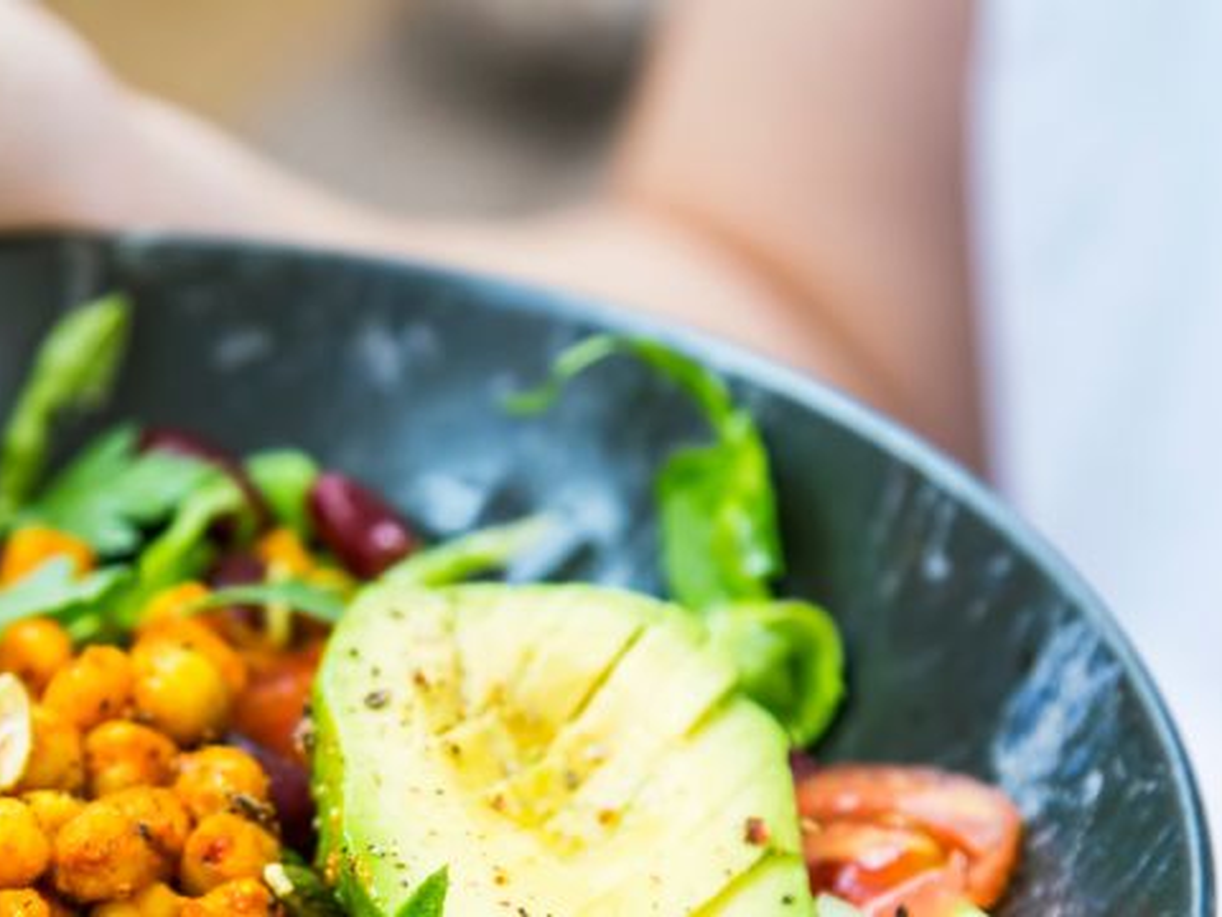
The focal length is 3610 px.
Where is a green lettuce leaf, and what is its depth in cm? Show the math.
Pixel: (696, 480)
Endpoints: (607, 334), (767, 597)
Span in pixels = √((767 - 607)² + (597 - 334)²) = 308 px
Real span ≈ 3.7 cm
Depth = focal length × real span / span in pixels = 3610 × 3.7 / 308 = 43.4 cm
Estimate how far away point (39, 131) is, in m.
0.480
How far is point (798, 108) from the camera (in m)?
0.582
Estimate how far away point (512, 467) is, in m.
0.455
